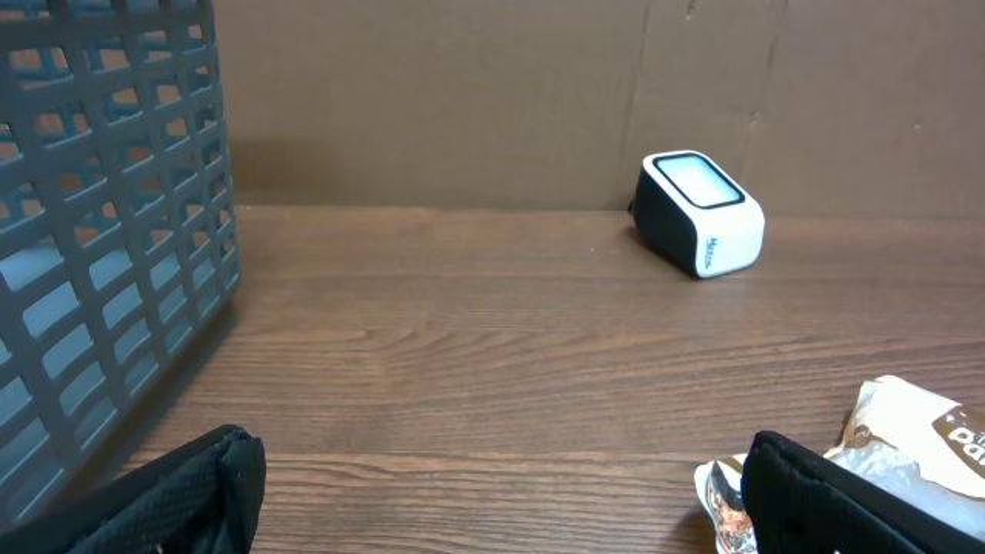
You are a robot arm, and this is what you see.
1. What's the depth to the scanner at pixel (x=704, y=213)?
About 464 mm.
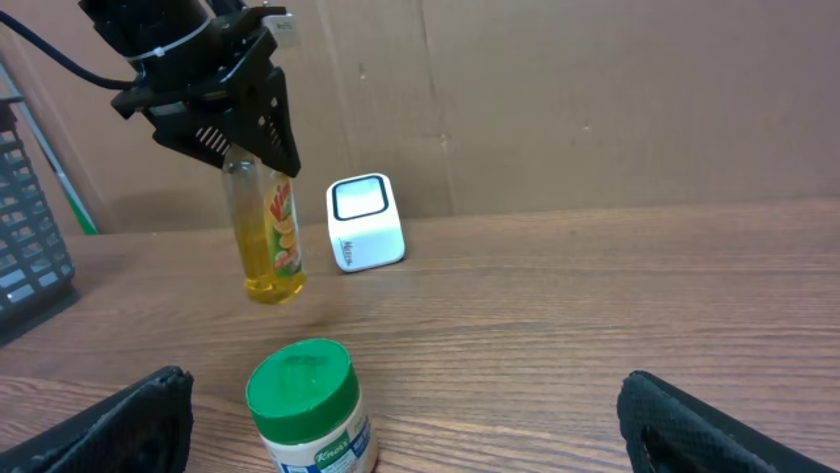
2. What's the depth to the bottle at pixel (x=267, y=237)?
About 344 mm.
